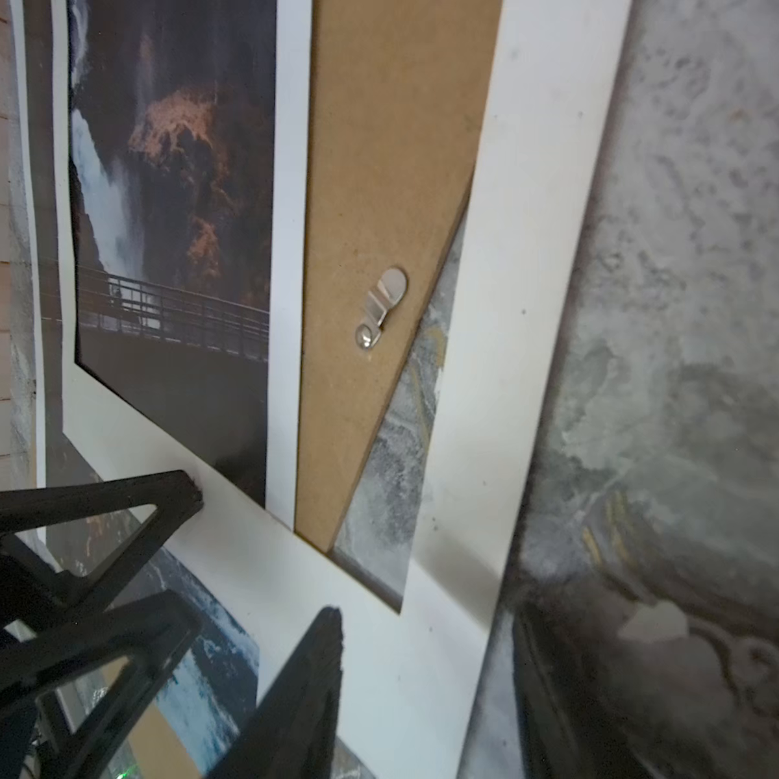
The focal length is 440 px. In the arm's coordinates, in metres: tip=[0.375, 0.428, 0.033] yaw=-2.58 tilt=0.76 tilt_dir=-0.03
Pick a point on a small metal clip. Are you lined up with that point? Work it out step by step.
Small metal clip: at (385, 296)
Going straight down, the gripper lands at: (461, 597)
Error right in the picture ≈ -0.021 m
Error up in the picture ≈ 0.070 m
Picture right, in the arm's axes = (cos(yaw), sin(yaw)) = (cos(-2.58), sin(-2.58)) = (-0.846, -0.533)
Picture up, in the arm's axes = (-sin(yaw), cos(yaw)) = (0.533, -0.846)
Move = error right · picture right + error up · picture up = -0.021 · (-0.846, -0.533) + 0.070 · (0.533, -0.846) = (0.055, -0.048) m
New position = tip + move = (0.375, 0.428) + (0.055, -0.048) = (0.430, 0.380) m
Length of the move = √(0.055² + (-0.048)²) = 0.073 m
Lined up (within 0.02 m)? 0.073 ≥ 0.02, so no
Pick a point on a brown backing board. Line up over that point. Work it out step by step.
Brown backing board: at (402, 58)
Going straight down, the gripper lands at: (461, 597)
Error right in the picture ≈ -0.013 m
Error up in the picture ≈ 0.120 m
Picture right, in the arm's axes = (cos(yaw), sin(yaw)) = (cos(-2.58), sin(-2.58)) = (-0.846, -0.533)
Picture up, in the arm's axes = (-sin(yaw), cos(yaw)) = (0.533, -0.846)
Move = error right · picture right + error up · picture up = -0.013 · (-0.846, -0.533) + 0.120 · (0.533, -0.846) = (0.075, -0.095) m
New position = tip + move = (0.375, 0.428) + (0.075, -0.095) = (0.450, 0.333) m
Length of the move = √(0.075² + (-0.095)²) = 0.121 m
Lined up before the move (within 0.02 m)? 0.121 ≥ 0.02, so no
